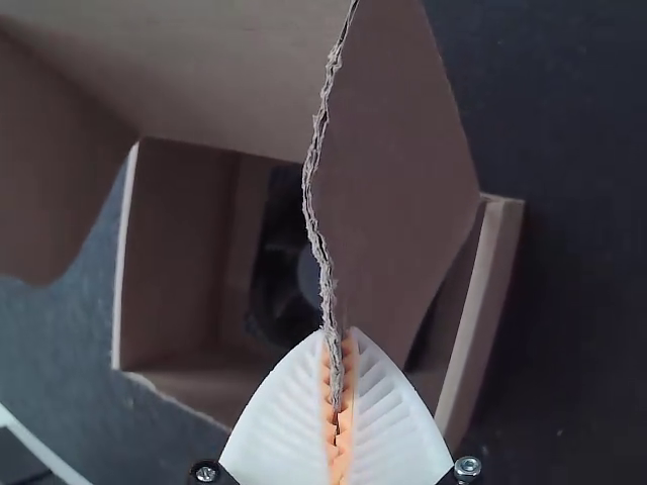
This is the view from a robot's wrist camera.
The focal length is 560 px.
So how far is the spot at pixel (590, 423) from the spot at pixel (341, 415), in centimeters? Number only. 20.1
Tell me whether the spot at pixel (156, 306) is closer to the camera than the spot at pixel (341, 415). No.
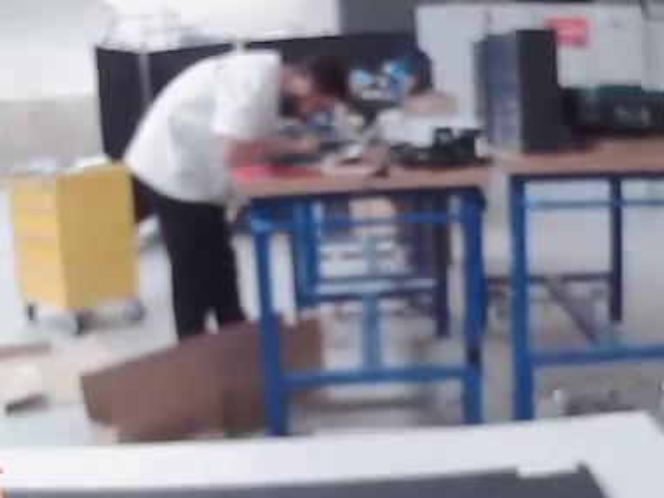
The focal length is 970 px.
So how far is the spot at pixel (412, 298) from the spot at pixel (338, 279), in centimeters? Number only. 44.6
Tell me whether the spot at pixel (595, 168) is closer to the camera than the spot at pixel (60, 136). Yes.
